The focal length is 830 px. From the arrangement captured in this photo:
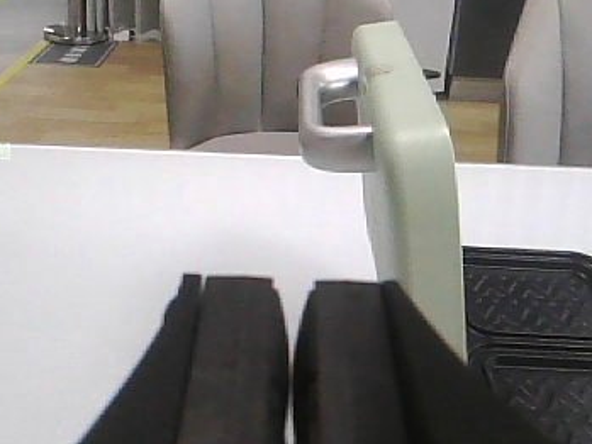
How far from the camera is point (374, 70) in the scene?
454 mm

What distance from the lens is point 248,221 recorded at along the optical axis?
808 mm

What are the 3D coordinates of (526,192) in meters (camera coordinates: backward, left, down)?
(-0.900, -0.249, -0.032)

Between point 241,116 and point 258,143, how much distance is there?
0.08m

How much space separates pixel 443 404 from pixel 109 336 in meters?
0.57

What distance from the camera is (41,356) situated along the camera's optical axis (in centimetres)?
60.7

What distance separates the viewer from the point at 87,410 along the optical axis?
1.836 ft

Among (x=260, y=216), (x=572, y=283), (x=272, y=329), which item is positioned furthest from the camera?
(x=260, y=216)

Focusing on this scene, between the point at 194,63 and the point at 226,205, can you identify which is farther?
the point at 194,63

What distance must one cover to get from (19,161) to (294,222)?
0.32 meters

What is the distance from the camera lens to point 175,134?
1705 mm

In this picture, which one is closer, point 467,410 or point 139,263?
point 467,410

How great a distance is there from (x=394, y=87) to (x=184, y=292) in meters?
0.33

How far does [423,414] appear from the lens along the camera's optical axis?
0.276 ft

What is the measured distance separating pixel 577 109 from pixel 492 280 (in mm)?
876

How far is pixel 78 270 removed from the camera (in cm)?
71.1

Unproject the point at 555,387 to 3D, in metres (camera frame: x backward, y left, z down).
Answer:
(-0.515, -0.156, 0.098)

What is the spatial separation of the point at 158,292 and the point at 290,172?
0.27 meters

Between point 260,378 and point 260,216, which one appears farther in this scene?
point 260,216

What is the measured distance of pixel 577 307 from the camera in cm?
59.2

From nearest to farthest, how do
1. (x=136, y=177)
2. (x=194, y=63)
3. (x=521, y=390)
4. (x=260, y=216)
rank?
(x=521, y=390), (x=260, y=216), (x=136, y=177), (x=194, y=63)

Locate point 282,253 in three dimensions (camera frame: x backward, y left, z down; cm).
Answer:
(-75.5, 1.2, 2.8)

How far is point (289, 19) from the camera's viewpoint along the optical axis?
174.9 cm
